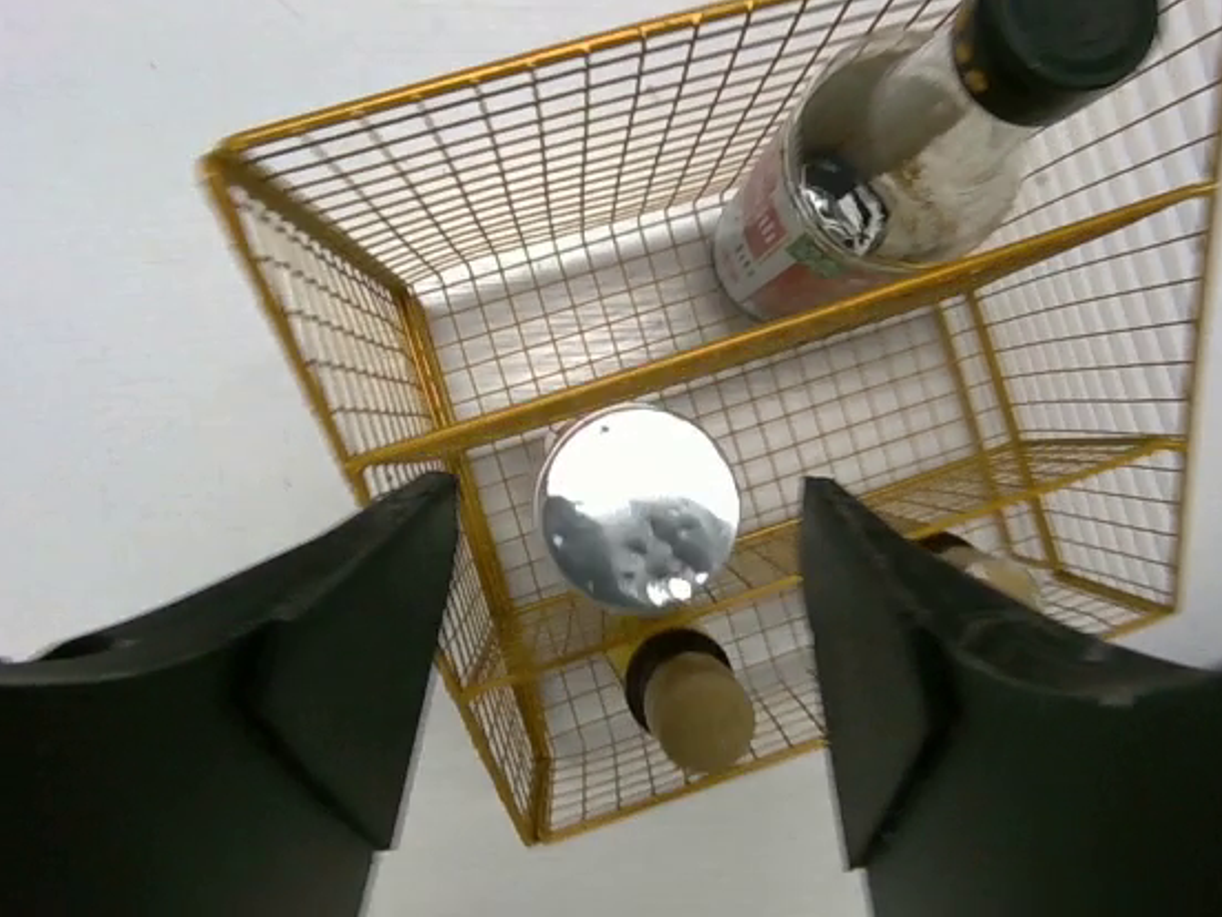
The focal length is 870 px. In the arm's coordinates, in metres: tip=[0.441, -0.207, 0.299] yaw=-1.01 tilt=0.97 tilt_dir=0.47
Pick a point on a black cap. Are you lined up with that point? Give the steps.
Black cap: pixel (1059, 21)
Where the gripper would land if lowered straight down: (596, 481)
Error right in the picture: about 0.075 m
Error up in the picture: about 0.083 m
Picture right, in the arm's axes = (cos(yaw), sin(yaw)) = (cos(-1.01), sin(-1.01)) = (0.532, -0.847)
Picture up, in the arm's axes = (-sin(yaw), cos(yaw)) = (0.847, 0.532)
Move = error right * picture right + error up * picture up = 0.075 * (0.532, -0.847) + 0.083 * (0.847, 0.532) = (0.110, -0.019) m
Target = tip + move = (0.441, -0.207) + (0.110, -0.019) = (0.551, -0.226) m
Length of the move = sqrt(0.110^2 + (-0.019)^2) = 0.112 m
Lined up (within 0.02 m)? 0.112 >= 0.02, so no
